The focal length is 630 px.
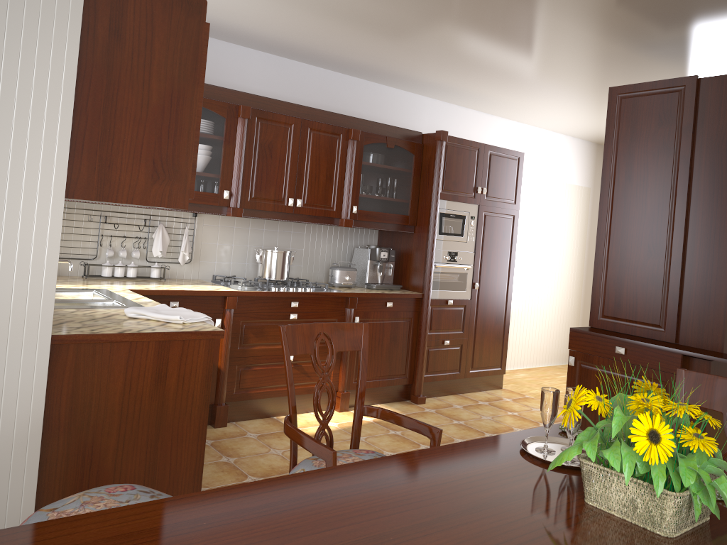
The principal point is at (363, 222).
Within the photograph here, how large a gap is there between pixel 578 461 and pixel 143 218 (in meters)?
3.25

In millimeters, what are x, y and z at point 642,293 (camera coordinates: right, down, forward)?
(1510, 386, 3402)

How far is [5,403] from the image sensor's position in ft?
6.03

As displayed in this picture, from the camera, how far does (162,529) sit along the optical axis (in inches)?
37.5

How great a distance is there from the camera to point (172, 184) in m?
2.26

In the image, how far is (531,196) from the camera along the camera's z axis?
20.8 feet

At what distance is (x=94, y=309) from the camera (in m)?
2.60

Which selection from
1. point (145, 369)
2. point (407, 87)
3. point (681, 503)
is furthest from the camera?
point (407, 87)

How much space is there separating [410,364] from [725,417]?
316 centimetres

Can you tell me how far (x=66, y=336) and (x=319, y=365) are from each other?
2.78 ft

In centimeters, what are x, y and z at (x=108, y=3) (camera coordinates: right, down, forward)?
(-85, -74, 211)

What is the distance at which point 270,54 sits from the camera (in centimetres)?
450

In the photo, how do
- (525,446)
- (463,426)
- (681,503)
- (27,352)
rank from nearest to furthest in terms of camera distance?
(681,503) < (525,446) < (27,352) < (463,426)

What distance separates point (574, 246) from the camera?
6.83m

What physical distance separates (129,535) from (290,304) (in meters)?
3.09

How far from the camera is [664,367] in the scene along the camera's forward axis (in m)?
3.11

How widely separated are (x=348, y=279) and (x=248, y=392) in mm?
1121

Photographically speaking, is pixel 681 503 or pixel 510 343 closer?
pixel 681 503

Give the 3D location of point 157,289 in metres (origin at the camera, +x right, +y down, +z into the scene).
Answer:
(-1.13, 0.37, 3.45)

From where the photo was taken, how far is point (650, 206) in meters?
3.40

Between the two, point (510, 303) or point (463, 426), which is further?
point (510, 303)

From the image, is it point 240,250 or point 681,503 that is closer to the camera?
point 681,503

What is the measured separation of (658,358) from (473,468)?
2.20 meters
